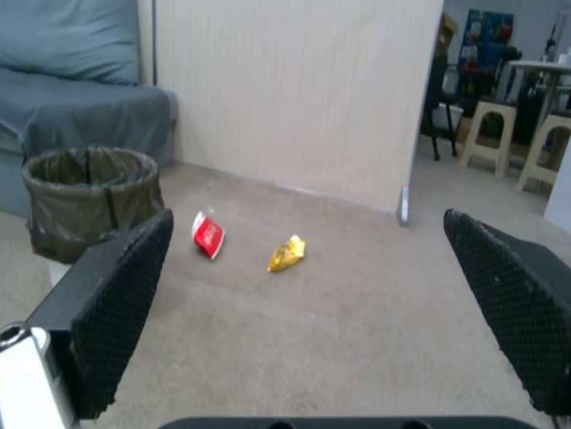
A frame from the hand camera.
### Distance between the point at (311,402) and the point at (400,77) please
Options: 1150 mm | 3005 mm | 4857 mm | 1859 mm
1150 mm

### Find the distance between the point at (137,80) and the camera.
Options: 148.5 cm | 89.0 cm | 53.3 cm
148.5 cm

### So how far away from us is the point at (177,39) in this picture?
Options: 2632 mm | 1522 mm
1522 mm

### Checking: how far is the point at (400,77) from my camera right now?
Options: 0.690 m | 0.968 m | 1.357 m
1.357 m

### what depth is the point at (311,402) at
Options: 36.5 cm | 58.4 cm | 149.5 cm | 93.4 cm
58.4 cm

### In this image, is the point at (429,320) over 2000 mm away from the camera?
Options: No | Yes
No

